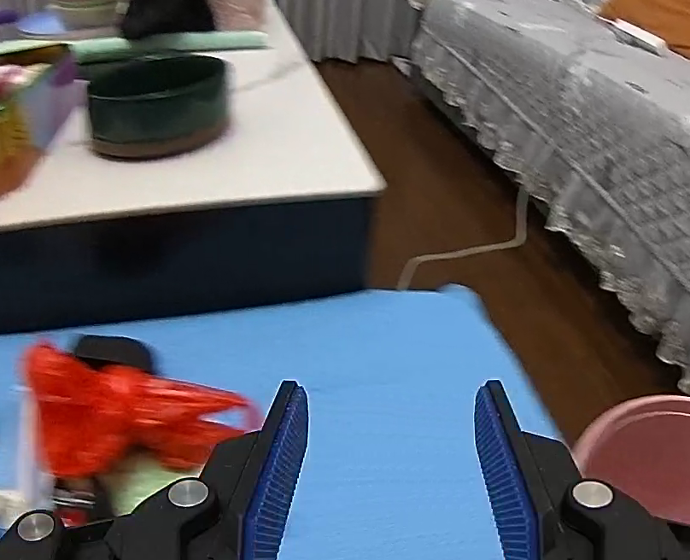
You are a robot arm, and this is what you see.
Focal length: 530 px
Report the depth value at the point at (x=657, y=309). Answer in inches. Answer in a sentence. The point at (x=657, y=309) sits 28.8 inches from the camera.
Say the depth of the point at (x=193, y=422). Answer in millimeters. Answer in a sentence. The point at (x=193, y=422) sits 294 millimeters from the camera.
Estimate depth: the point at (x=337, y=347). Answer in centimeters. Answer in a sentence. Measured from the camera, the point at (x=337, y=347) is 39.5 centimeters away.
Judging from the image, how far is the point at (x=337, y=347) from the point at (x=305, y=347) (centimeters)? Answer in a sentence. distance from the point at (x=337, y=347) to the point at (x=305, y=347) is roughly 2.4 centimeters
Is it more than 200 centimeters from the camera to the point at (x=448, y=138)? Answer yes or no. No
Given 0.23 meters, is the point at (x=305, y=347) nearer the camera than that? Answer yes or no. No
